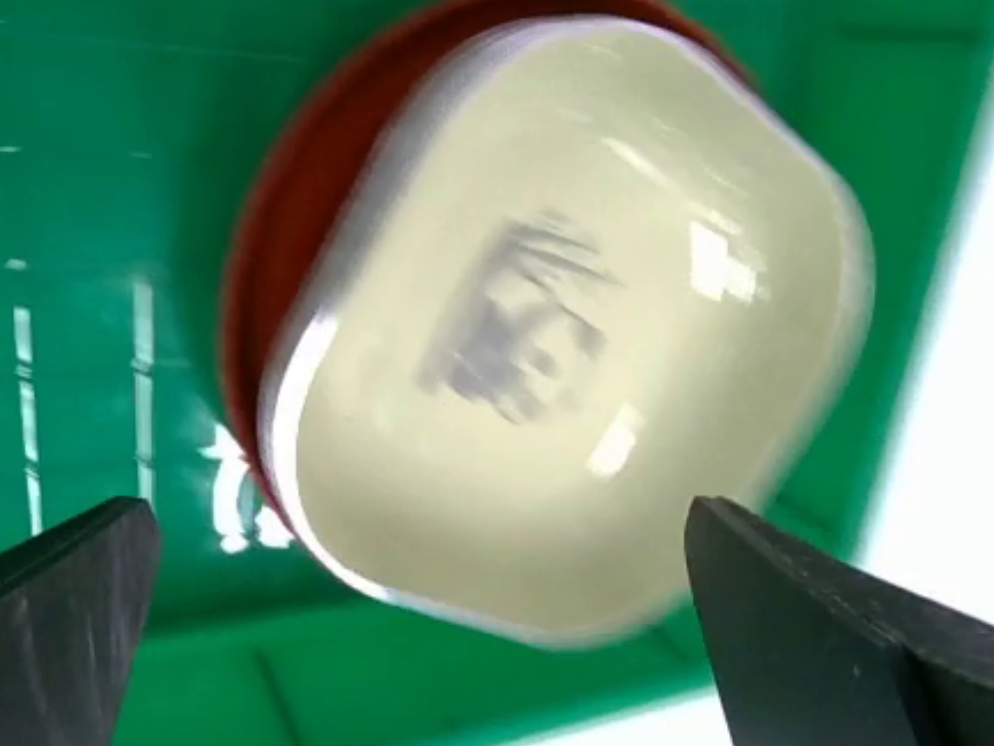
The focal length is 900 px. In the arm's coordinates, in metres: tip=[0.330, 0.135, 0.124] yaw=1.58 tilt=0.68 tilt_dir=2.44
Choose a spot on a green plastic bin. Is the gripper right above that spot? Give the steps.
Green plastic bin: pixel (10, 76)
Spot straight below the gripper: (312, 412)
Offset right in the picture ~ -0.044 m
Offset up in the picture ~ 0.067 m
Picture right, in the arm's axes = (cos(yaw), sin(yaw)) = (cos(1.58), sin(1.58)) = (-0.009, 1.000)
Picture up, in the arm's axes = (-sin(yaw), cos(yaw)) = (-1.000, -0.009)
Move = offset right * picture right + offset up * picture up = -0.044 * (-0.009, 1.000) + 0.067 * (-1.000, -0.009) = (-0.067, -0.045) m
New position = tip + move = (0.330, 0.135) + (-0.067, -0.045) = (0.263, 0.090) m
Length of the move = sqrt((-0.067)**2 + (-0.045)**2) = 0.081 m
Lined up (within 0.02 m)? 0.081 >= 0.02, so no
